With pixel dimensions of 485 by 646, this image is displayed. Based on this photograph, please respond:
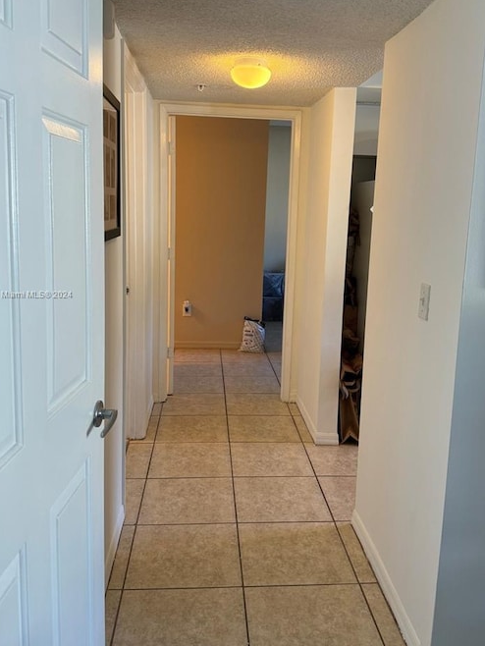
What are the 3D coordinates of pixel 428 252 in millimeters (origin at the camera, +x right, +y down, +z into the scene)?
(610, -231, 1640)

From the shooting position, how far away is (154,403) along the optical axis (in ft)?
12.6

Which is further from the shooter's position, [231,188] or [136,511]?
[231,188]

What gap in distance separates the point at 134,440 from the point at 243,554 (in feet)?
4.08

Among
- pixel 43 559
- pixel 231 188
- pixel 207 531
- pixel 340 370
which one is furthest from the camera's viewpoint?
pixel 231 188

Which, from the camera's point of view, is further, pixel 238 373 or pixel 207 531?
pixel 238 373

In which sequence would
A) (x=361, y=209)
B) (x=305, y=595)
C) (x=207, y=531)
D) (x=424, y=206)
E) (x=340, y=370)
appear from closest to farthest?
(x=424, y=206), (x=305, y=595), (x=207, y=531), (x=340, y=370), (x=361, y=209)

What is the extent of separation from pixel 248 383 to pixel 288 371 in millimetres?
528

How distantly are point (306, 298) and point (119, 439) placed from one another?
1767mm

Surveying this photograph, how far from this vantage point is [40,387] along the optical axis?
3.36 ft

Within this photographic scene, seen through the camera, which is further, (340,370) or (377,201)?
(340,370)

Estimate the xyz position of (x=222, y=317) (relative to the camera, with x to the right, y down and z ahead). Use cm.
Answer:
(-21, -6, 535)

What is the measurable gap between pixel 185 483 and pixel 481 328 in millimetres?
1861

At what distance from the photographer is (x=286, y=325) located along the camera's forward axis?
3885 millimetres

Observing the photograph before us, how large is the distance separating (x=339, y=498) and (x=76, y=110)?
228 centimetres

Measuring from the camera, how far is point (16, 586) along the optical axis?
0.99 metres

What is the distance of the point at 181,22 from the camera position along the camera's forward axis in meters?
1.89

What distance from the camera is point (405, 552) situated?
184cm

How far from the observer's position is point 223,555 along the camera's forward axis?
7.33 feet

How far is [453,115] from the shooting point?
146 cm

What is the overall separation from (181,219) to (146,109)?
2152 mm

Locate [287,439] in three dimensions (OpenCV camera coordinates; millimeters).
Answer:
(293, 750, 3344)

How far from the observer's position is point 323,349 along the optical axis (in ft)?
10.5
